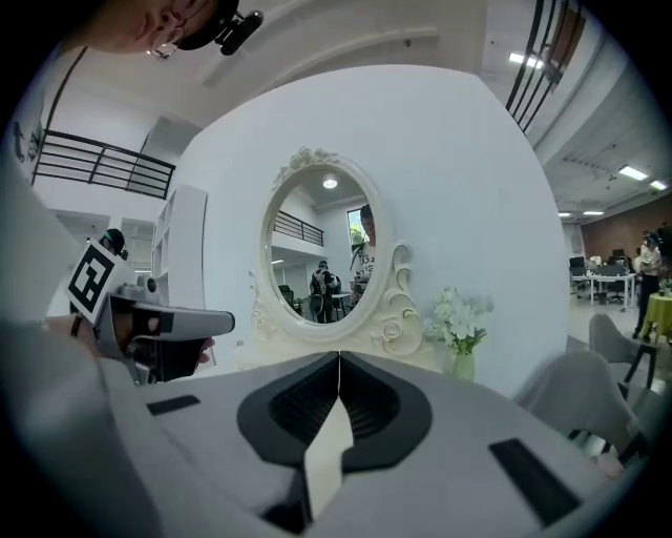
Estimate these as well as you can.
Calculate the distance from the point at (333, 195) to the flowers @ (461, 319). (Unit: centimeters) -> 53 centimeters.
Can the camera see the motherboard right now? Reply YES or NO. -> NO.
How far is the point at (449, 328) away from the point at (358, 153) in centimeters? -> 59 centimeters.
